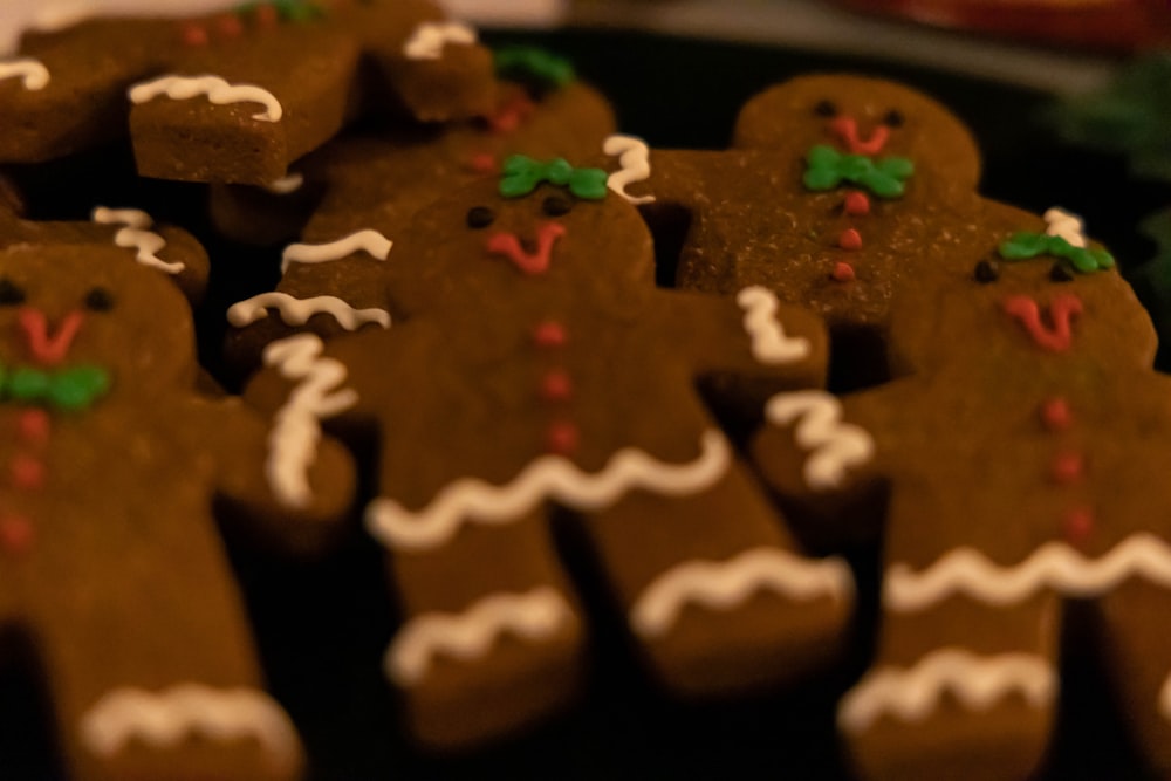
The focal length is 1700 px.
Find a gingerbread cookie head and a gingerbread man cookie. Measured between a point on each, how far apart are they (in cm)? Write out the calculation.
Gingerbread cookie head: at (860, 131), depth: about 31.6 cm
Gingerbread man cookie: at (581, 438), depth: about 24.9 cm
Difference in the image plane: about 7.5 cm
Depth difference = 31.6 - 24.9 = 6.7 cm
Total distance = sqrt(difference in the image plane^2 + depth difference^2) = sqrt(7.5^2 + 6.7^2) = 10.1 cm
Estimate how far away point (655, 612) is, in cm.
23.5
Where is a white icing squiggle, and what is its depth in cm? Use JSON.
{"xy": [538, 490], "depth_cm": 24.5}
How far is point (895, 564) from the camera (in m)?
0.244
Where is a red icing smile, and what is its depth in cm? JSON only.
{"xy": [522, 257], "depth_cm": 26.7}
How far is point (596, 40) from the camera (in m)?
0.390
